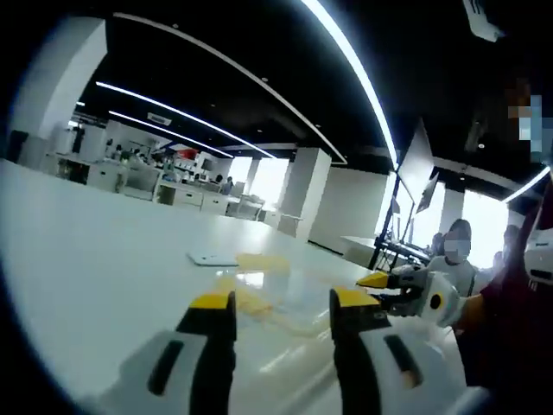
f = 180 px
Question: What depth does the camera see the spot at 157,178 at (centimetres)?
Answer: Approximately 171.0 cm.

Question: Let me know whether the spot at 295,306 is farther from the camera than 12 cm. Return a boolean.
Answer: True

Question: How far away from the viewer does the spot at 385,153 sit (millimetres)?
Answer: Approximately 3767 mm.

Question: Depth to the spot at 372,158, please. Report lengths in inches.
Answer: Approximately 170.5 in.

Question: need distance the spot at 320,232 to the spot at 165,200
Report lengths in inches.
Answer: Approximately 183.1 in.

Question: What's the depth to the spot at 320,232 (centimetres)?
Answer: Approximately 574.5 cm.

